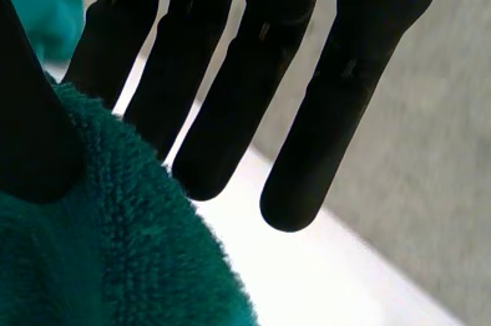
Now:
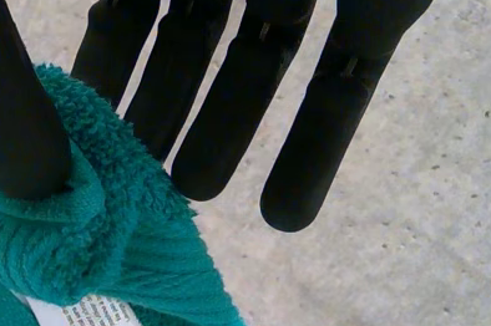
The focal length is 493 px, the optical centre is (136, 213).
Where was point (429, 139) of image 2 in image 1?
out of view
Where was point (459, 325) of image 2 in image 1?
out of view
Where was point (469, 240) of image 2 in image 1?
out of view
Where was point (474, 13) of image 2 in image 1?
out of view
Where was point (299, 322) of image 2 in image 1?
[473, 189]
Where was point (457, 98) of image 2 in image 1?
out of view
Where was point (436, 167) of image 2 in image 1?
out of view
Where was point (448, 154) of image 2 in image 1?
out of view
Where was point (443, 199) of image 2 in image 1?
out of view
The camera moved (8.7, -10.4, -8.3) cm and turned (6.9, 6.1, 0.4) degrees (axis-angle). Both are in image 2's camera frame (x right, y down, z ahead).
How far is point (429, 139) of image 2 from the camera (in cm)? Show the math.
In image 1: out of view, so can't triangulate
Depth ≈ 49.7 cm
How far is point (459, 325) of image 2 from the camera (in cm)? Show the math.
In image 1: out of view, so can't triangulate
Depth ≈ 53.0 cm
